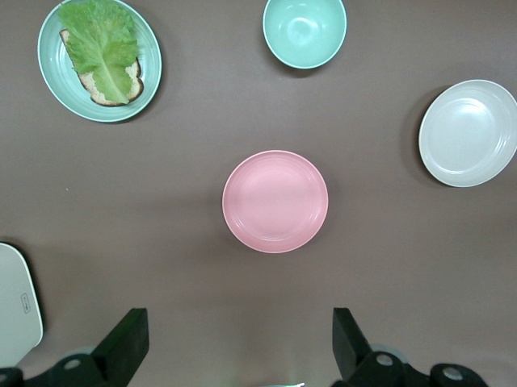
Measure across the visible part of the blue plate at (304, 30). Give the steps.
Real size ≈ 13.1 cm
Edges: (264, 34), (345, 34)
Size in the image = 345 - 264 = 81 px
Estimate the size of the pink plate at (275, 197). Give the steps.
Real size ≈ 19.8 cm
Edges: (238, 238), (312, 164)
Size in the image = sqrt((312 - 238)^2 + (238 - 164)^2) = 105 px
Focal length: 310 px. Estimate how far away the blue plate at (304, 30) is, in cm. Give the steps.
Distance = focal length * real size / size in the image = 310 * 13.1 / 81 = 50.1 cm
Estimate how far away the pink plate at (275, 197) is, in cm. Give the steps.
Distance = focal length * real size / size in the image = 310 * 19.8 / 105 = 58.5 cm
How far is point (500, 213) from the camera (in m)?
0.64
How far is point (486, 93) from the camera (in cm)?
56.7
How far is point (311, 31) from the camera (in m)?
0.53
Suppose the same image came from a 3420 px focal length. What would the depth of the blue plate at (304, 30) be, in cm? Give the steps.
Distance = focal length * real size / size in the image = 3420 * 13.1 / 81 = 553.1 cm
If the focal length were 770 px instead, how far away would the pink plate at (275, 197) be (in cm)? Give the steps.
Distance = focal length * real size / size in the image = 770 * 19.8 / 105 = 145.2 cm
